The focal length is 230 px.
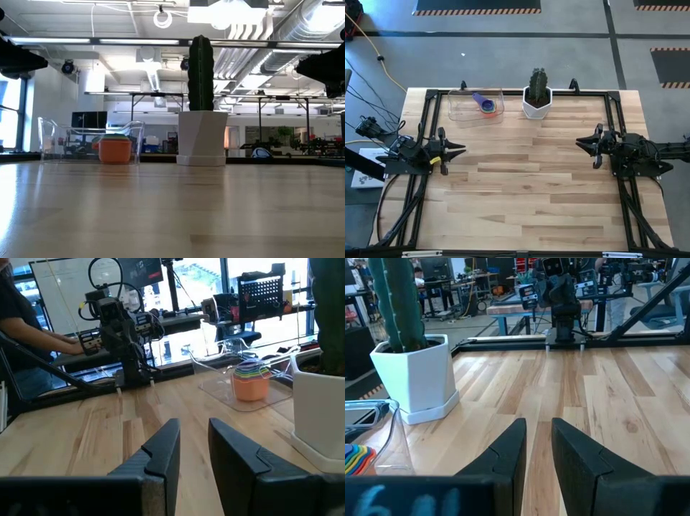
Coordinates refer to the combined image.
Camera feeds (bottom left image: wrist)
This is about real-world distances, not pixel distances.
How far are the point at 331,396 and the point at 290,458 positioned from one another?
12.6 cm

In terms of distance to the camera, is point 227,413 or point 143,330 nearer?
point 227,413

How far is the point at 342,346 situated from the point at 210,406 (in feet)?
1.021

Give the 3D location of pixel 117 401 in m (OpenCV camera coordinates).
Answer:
(-0.159, 0.041, 0.676)

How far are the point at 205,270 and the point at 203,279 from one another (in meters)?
0.126

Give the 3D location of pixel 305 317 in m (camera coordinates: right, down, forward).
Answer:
(1.789, -0.940, 3.092)

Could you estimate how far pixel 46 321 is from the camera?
319.7cm

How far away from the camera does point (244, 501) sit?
0.066 meters

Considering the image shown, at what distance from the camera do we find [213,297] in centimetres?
288.2

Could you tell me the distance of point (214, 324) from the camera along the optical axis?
284.5 centimetres

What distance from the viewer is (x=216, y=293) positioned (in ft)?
10.110

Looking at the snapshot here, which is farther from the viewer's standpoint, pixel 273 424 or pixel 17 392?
pixel 17 392

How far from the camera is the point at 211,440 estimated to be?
98 mm

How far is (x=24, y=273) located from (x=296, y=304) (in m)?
3.480

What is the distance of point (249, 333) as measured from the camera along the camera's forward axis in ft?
10.480

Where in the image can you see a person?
(18, 322)

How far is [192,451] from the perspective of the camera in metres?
0.397

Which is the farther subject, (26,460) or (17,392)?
(17,392)
